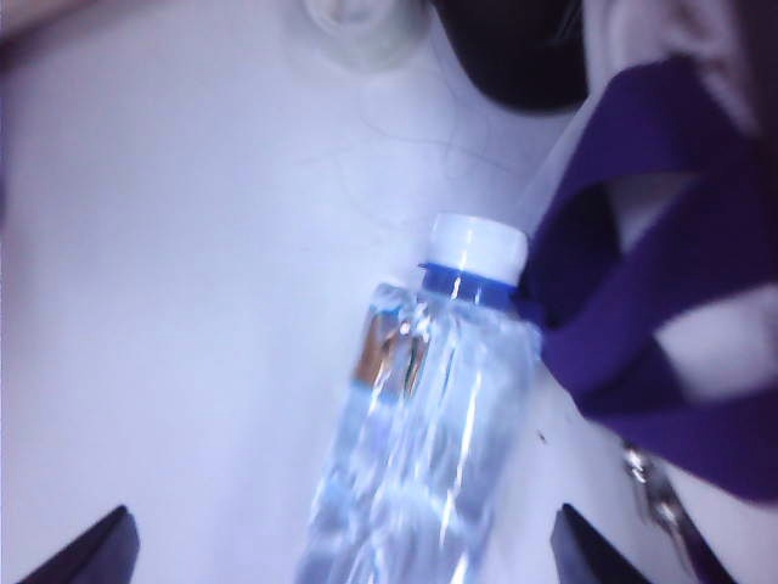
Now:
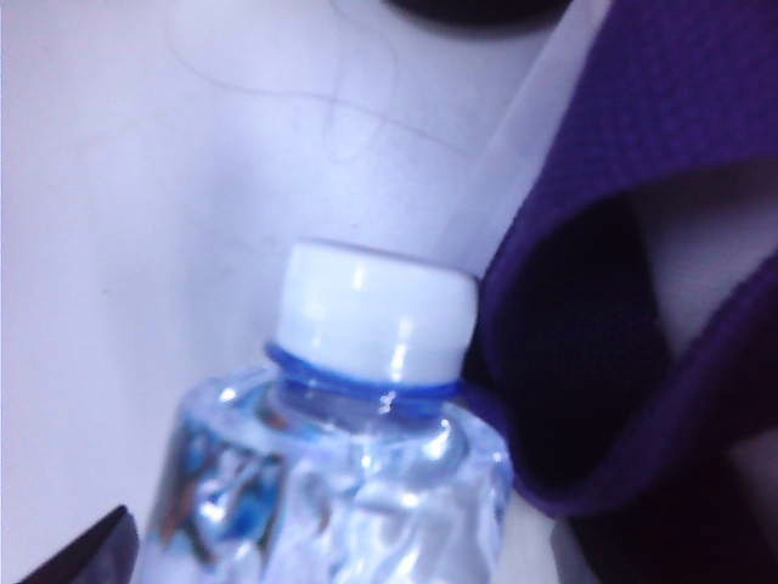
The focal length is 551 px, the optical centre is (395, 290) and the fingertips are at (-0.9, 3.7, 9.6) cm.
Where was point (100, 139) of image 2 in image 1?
[308, 161]
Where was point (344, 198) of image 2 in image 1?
[451, 200]
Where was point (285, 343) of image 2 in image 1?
[433, 259]
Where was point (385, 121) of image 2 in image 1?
[478, 158]
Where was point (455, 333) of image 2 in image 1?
[519, 260]
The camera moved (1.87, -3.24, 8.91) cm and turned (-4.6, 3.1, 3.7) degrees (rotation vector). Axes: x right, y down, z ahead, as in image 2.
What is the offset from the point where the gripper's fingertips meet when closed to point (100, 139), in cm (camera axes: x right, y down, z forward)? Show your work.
In image 1: (308, 161)
Lens distortion: small
With the camera's turn undone = (308, 161) rotated by (4.6, -3.1, -3.7) degrees = (265, 119)
Disparity in x = 265 − 100 = 165 px
Pixels from centre = 265 − 395 = -130 px
Depth = (focal length × move right − pixels from centre × move ahead) / disparity = (551 × 1.87 − (-130) × 8.91) / 165 = (1030.37 − (-1158.3)) / 165 = 2188.67 / 165 = 13.3 cm
Right of the camera = (x − centre x) × depth / focal length = (100 − 395) × 13.3 / 551 = -7.1 cm
Down from the camera = (y − centre y) × depth / focal length = (139 − 290) × 13.3 / 551 = -3.6 cm
Offset = (right, down, depth) − fingertips = (-7.1, -3.6, 13.3) − (-0.9, 3.7, 9.6) = (-6.2, -7.3, 3.7) cm
Between the fingers? no
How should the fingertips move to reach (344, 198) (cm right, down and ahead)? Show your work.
In image 1: (451, 200)
Lens distortion: small
With the camera's turn undone = (451, 200) rotated by (4.6, -3.1, -3.7) degrees = (414, 152)
Disparity in x = 414 − 344 = 70 px
Pixels from centre = 414 − 395 = 19 px
Depth = (focal length × move right − pixels from centre × move ahead) / disparity = (551 × 1.87 − 19 × 8.91) / 70 = (1030.37 − 169.29) / 70 = 861.08 / 70 = 12.3 cm
Right of the camera = (x − centre x) × depth / focal length = (344 − 395) × 12.3 / 551 = -1.1 cm
Down from the camera = (y − centre y) × depth / focal length = (198 − 290) × 12.3 / 551 = -2.1 cm
Offset = (right, down, depth) − fingertips = (-1.1, -2.1, 12.3) − (-0.9, 3.7, 9.6) = (-0.2, -5.8, 2.7) cm
Between the fingers? no
